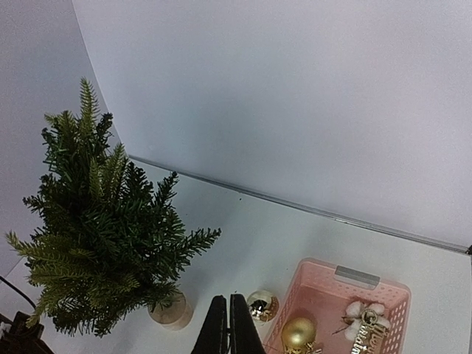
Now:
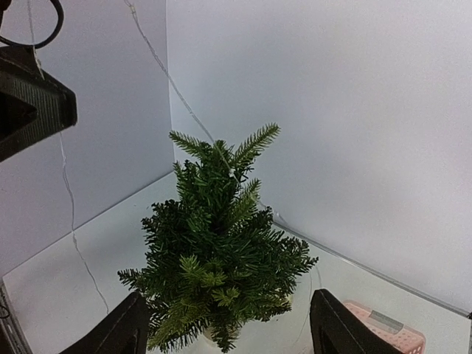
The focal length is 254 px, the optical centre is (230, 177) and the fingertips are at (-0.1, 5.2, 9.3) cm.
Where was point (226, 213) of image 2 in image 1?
[85, 186]
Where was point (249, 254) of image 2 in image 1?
[108, 229]
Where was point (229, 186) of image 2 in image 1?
[78, 156]
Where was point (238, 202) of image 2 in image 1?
[95, 172]
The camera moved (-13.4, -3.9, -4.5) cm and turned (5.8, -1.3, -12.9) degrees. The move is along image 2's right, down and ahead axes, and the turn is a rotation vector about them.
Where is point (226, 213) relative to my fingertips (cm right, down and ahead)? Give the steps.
In image 1: (85, 186)
Lens distortion: too large to triangulate
Estimated depth ≈ 27.0 cm
Right of the camera = (x − centre x) × depth / focal length = (226 − 230) × 27.0 / 254 = -0.4 cm
Down from the camera = (y − centre y) × depth / focal length = (213 − 177) × 27.0 / 254 = 3.8 cm
From the fingertips = (right, down, depth) − fingertips = (-0.4, 3.8, 27.0) − (-0.1, 5.2, 9.3) = (-0.3, -1.4, 17.7) cm
Would the fingertips close on that exact spot? no
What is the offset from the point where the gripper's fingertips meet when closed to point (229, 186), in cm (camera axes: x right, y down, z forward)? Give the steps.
In image 1: (78, 156)
Lens distortion: too large to triangulate
Estimated depth ≈ 26.3 cm
Right of the camera = (x − centre x) × depth / focal length = (229 − 230) × 26.3 / 254 = -0.1 cm
Down from the camera = (y − centre y) × depth / focal length = (186 − 177) × 26.3 / 254 = 0.9 cm
From the fingertips = (right, down, depth) − fingertips = (-0.1, 0.9, 26.3) − (-0.1, 5.2, 9.3) = (0.0, -4.3, 17.0) cm
Would the fingertips close on that exact spot? no
